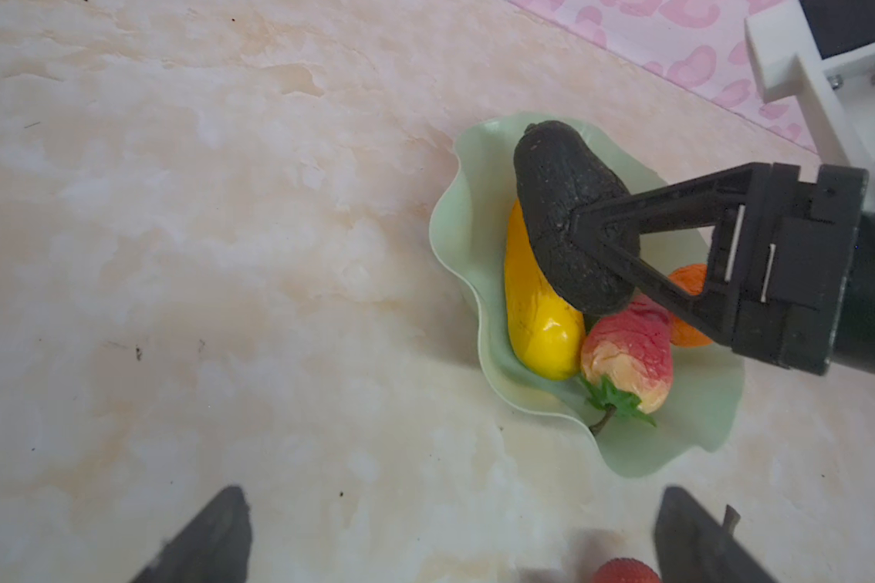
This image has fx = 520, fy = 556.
camera-frame move from the peach @ (629, 351) to the yellow-orange fruit @ (535, 318): 0.048 meters to the left, 0.013 meters up and 0.022 meters forward
The avocado is, relative to the gripper in this image, on the right.
In image terms, the vertical direction the avocado must move to reach the yellow-orange fruit @ (535, 318) is down.
